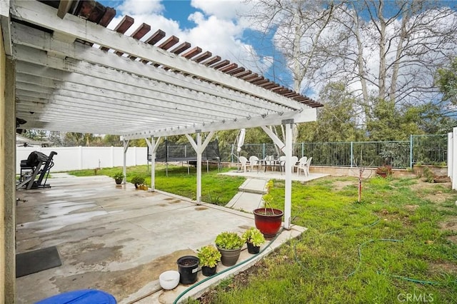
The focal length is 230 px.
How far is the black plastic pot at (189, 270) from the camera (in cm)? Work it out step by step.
Opposite edges: (188, 255), (188, 284)
Actual span ≈ 33.3 cm
Span in the image = 284 - 255 = 29 px
Depth = focal length × actual span / span in the image = 230 × 33.3 / 29 = 264.1 cm
